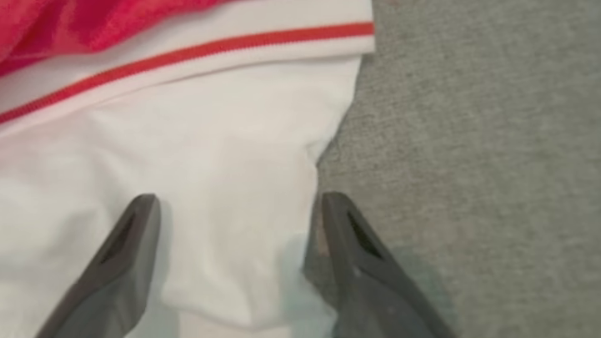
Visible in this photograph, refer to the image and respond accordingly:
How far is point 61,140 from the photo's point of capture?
11.4 cm

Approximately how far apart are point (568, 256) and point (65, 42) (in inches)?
5.63

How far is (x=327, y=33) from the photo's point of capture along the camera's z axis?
121 mm

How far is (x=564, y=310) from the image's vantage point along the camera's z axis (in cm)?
9.6

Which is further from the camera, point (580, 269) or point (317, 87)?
point (317, 87)

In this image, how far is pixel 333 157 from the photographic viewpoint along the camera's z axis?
117 mm

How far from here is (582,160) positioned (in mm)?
110

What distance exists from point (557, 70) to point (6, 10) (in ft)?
0.506

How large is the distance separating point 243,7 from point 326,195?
0.064 meters

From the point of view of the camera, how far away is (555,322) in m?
0.095

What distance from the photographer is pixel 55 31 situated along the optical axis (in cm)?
11.1

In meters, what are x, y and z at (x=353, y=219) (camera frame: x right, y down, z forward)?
(0.011, 0.011, 0.092)

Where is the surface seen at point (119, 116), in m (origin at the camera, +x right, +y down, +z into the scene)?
(-0.054, -0.016, 0.117)

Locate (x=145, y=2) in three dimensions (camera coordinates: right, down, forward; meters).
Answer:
(-0.046, -0.049, 0.118)

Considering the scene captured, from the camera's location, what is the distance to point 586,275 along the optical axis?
99 mm

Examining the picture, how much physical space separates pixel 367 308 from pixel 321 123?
0.186 ft

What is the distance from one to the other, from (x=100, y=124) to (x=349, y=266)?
3.29 inches

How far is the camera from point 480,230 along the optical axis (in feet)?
0.343

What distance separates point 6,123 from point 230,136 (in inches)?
2.83

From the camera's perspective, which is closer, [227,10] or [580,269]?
[580,269]
